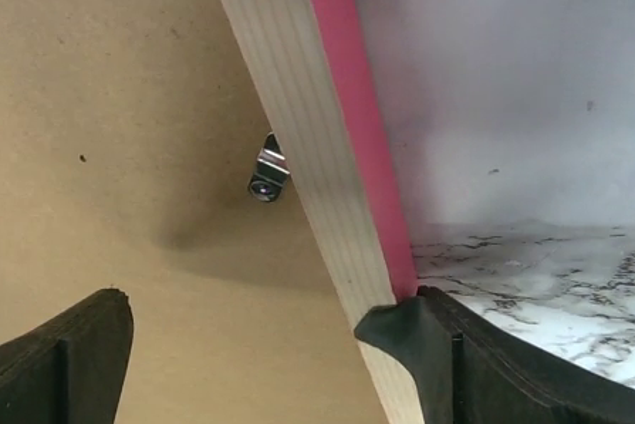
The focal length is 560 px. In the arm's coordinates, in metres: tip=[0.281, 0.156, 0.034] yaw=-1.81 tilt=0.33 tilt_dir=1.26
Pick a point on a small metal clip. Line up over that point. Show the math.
Small metal clip: pixel (269, 175)
Going straight down, the gripper lands at: (284, 258)
Gap right in the picture ~ -0.003 m
Gap up in the picture ~ 0.031 m
Picture right, in the arm's axes = (cos(yaw), sin(yaw)) = (cos(-1.81), sin(-1.81)) = (-0.237, -0.972)
Picture up, in the arm's axes = (-sin(yaw), cos(yaw)) = (0.972, -0.237)
Move = gap right * picture right + gap up * picture up = -0.003 * (-0.237, -0.972) + 0.031 * (0.972, -0.237) = (0.031, -0.004) m
Goal = tip + move = (0.281, 0.156) + (0.031, -0.004) = (0.312, 0.152) m
Length of the move = sqrt(0.031**2 + (-0.004)**2) = 0.031 m
Lined up already (within 0.02 m)? 0.031 >= 0.02, so no
